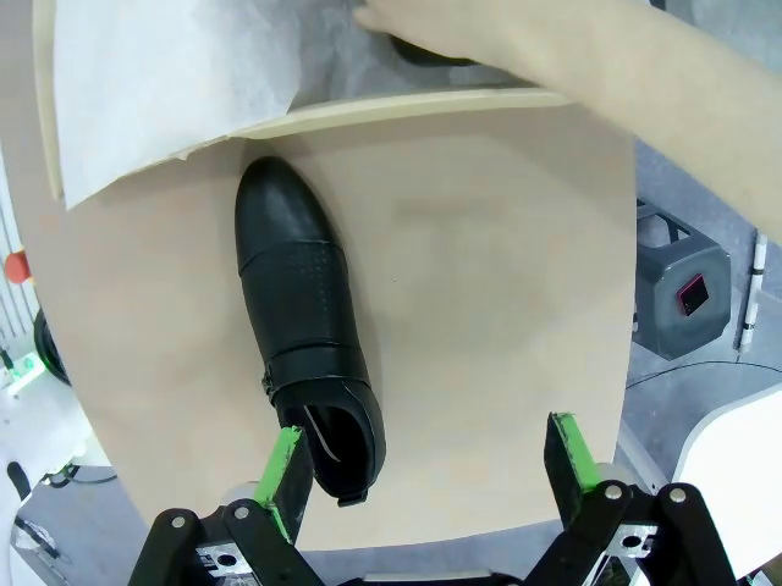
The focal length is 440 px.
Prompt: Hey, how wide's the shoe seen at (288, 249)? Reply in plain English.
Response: It's about 7.4 cm across.

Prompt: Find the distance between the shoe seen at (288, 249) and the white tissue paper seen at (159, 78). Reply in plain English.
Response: Roughly 14.7 cm.

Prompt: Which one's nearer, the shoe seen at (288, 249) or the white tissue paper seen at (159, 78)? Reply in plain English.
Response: The white tissue paper is in front.

